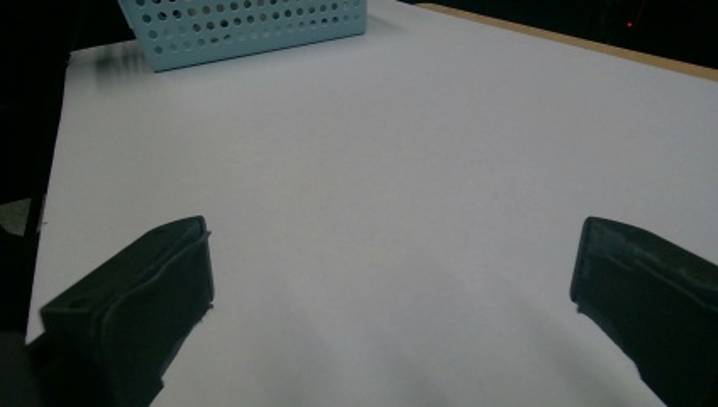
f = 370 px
What's the depth of the basket at pixel x=246, y=27 in this frame, in millimeters? Roughly is fine. Around 408 millimetres.
How much distance separates the camera from point x=166, y=343, in millimeters? Roughly is fine. Around 68 millimetres.
please estimate depth for point x=688, y=199
(Unit: millimeters) Roughly is fine. Around 204 millimetres.
